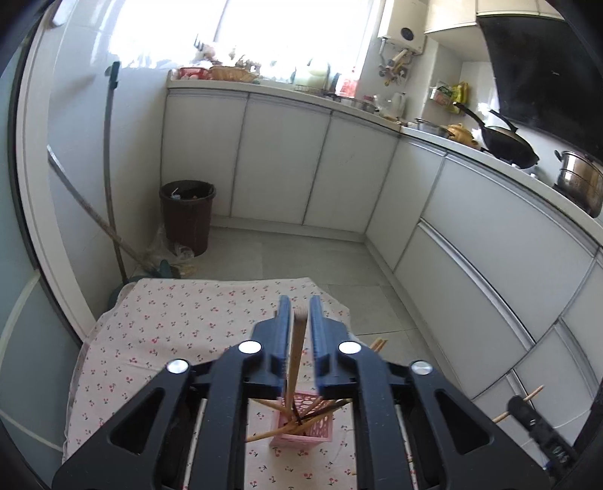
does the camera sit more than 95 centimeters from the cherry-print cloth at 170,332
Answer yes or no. No
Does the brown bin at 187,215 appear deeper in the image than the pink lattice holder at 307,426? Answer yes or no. Yes
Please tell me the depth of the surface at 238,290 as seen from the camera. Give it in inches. 21.5 inches
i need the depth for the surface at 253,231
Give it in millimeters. 1301 millimeters
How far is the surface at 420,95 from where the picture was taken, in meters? 1.230 meters
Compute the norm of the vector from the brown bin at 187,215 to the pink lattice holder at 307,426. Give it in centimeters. 85.9 centimeters
